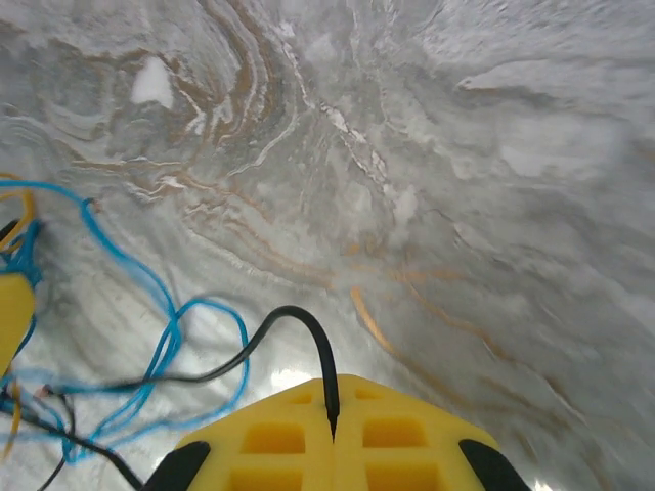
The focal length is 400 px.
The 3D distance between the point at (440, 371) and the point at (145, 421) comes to 12 centimeters.
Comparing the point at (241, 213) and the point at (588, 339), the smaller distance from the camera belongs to the point at (588, 339).
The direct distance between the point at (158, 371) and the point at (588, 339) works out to 14 centimeters.
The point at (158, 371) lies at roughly 15 centimeters from the camera.
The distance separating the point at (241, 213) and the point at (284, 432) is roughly 8 centimeters.
